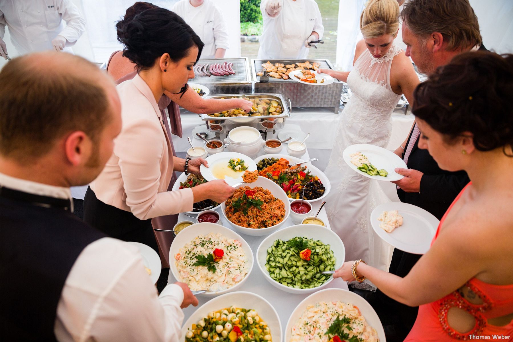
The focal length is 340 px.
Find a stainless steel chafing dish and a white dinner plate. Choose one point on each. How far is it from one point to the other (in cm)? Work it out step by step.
Stainless steel chafing dish: at (250, 120), depth ≈ 215.0 cm
White dinner plate: at (409, 228), depth ≈ 140.9 cm
Offset across the image ≈ 87.3 cm
Depth offset = 215.0 − 140.9 = 74.1 cm
Total distance = √(offset across the image² + depth offset²) = √(87.3² + 74.1²) = 114.5 cm
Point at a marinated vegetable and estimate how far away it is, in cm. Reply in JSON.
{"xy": [299, 262], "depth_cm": 134.7}
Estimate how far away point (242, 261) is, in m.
1.36
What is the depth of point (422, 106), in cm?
95.3
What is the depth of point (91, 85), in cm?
77.3
